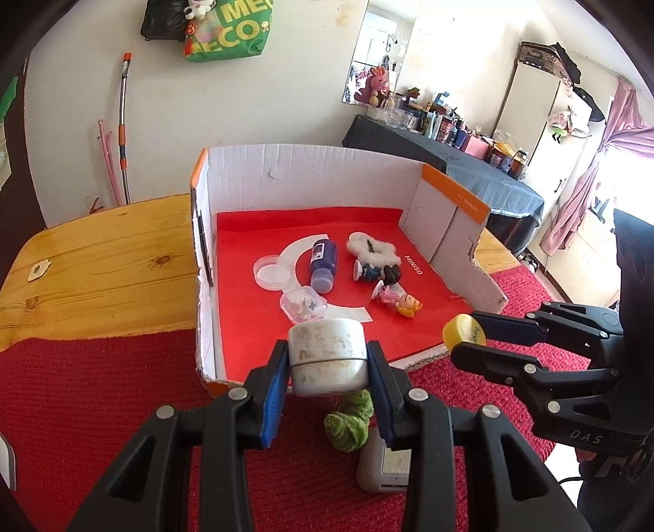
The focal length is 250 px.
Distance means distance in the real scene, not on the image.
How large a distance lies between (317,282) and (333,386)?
5.71 inches

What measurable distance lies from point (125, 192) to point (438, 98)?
5.716 ft

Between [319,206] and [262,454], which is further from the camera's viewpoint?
[319,206]

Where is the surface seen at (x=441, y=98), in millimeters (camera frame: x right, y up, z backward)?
(663, 1076, -1046)

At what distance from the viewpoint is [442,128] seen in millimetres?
1054

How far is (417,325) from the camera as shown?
23.1 centimetres

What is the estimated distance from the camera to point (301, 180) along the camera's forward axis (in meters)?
0.273

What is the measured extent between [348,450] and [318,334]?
95 mm

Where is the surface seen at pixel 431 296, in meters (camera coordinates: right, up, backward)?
(0.116, -0.015, -0.263)

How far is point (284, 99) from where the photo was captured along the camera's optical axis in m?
0.933

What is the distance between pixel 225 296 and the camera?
217mm

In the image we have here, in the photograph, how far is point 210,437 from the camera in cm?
5.6

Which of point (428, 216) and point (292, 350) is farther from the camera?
point (428, 216)

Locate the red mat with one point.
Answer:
(102, 393)

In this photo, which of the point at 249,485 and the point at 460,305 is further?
the point at 460,305

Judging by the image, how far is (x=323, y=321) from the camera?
0.339 feet

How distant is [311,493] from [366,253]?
0.237m

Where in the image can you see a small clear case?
[303, 305]

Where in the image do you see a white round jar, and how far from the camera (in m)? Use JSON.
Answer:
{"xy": [326, 355], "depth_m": 0.095}

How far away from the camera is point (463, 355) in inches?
4.75

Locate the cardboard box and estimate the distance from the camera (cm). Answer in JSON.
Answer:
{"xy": [303, 172], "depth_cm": 26.7}

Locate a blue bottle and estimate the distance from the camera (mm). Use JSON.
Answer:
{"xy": [324, 265], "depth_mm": 240}

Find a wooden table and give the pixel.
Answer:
(98,262)
